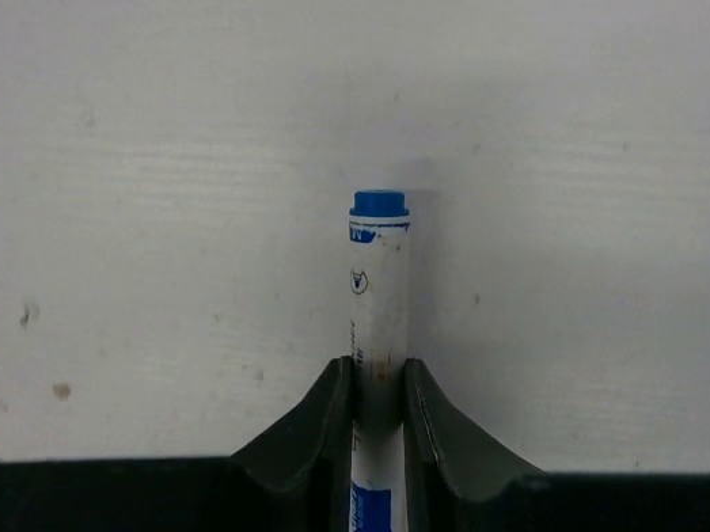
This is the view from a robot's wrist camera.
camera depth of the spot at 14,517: 33 millimeters.
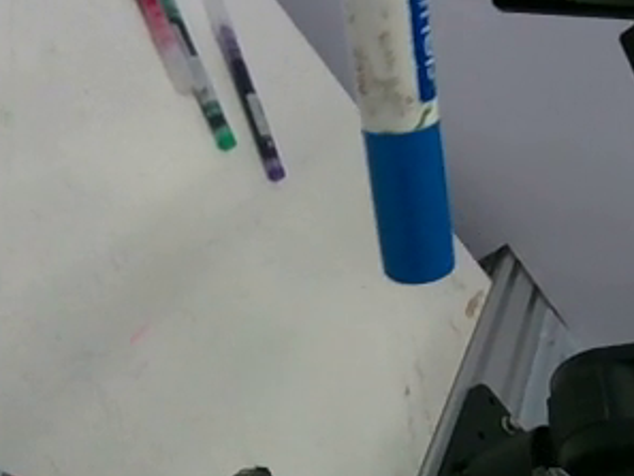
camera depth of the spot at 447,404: 541 millimeters.
